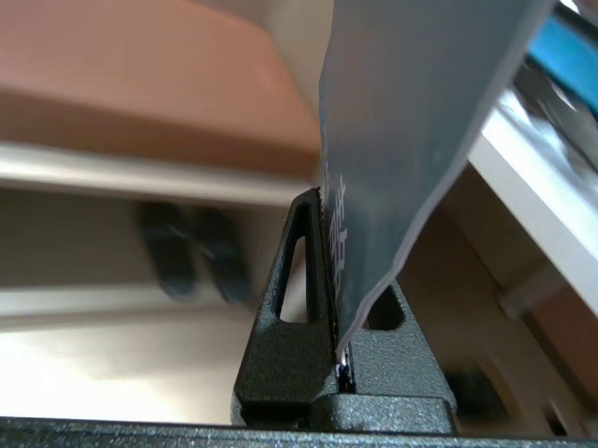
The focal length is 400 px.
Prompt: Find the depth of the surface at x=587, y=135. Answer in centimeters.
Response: About 49.4 centimetres.

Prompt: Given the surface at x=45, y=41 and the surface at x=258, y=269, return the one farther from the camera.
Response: The surface at x=258, y=269.

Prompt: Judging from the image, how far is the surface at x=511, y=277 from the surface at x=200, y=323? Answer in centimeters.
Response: About 133.2 centimetres.

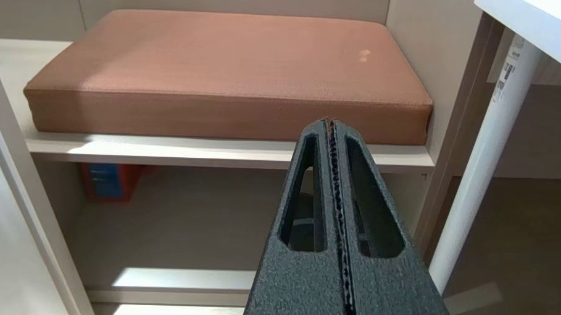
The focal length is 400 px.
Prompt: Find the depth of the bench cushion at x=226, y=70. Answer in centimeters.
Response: About 72.1 centimetres.

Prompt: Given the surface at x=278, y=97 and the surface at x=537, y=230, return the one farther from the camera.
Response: The surface at x=537, y=230.

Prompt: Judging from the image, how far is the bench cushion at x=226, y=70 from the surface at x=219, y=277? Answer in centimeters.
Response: About 46.4 centimetres.

